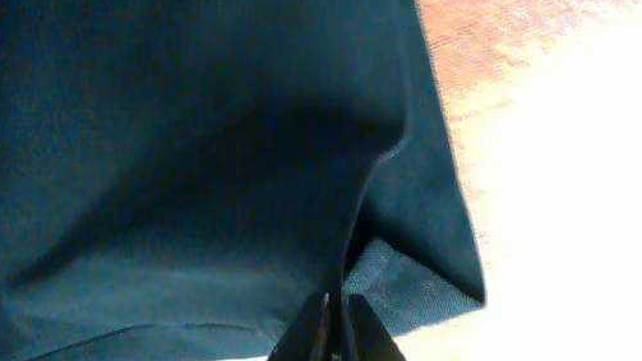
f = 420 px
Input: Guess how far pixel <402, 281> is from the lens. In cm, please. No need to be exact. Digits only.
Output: 17
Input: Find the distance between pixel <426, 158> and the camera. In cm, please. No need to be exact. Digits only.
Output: 16
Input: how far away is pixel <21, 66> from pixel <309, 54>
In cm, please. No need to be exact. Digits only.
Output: 13
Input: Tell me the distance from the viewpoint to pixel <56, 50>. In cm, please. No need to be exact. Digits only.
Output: 18
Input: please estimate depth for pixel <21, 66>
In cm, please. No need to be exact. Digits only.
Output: 19
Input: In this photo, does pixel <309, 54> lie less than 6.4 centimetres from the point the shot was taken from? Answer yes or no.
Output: No.
